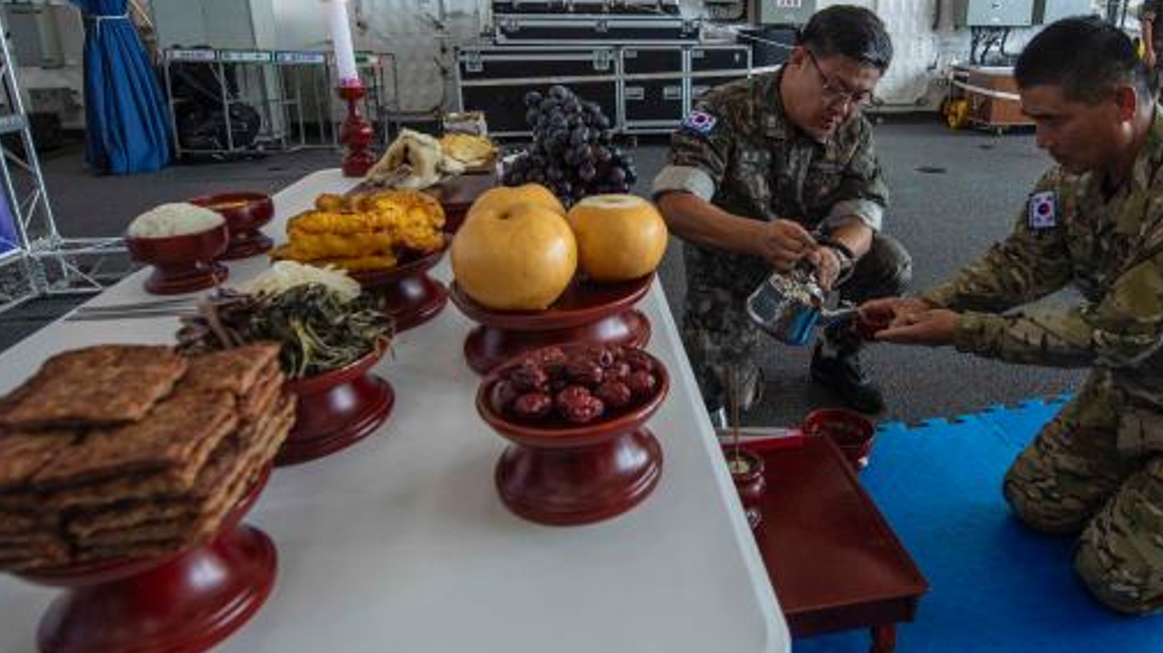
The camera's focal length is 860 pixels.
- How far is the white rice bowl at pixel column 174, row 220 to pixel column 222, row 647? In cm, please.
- 65.3 cm
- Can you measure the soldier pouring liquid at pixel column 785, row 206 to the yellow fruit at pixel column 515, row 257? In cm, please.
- 119.4 cm
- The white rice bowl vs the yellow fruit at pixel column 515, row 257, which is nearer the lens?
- The yellow fruit
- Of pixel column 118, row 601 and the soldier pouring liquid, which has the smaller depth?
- Pixel column 118, row 601
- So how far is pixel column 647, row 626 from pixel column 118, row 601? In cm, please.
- 32.1 cm
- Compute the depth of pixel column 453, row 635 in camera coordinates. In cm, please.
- 55.0 cm
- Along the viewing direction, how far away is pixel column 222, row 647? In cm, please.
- 54.1 cm
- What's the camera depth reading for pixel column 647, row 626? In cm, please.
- 55.2 cm
